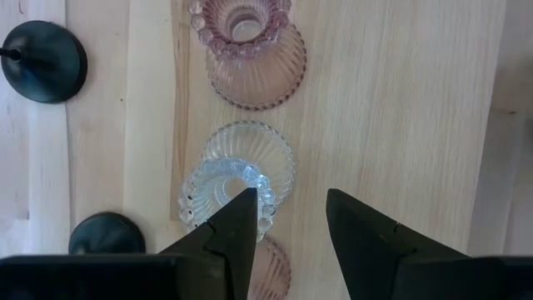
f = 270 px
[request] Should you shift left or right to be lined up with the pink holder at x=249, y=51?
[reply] left
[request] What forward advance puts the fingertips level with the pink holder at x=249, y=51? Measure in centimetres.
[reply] 1.5cm
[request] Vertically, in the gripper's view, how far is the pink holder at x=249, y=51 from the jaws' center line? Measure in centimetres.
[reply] 5.6cm up
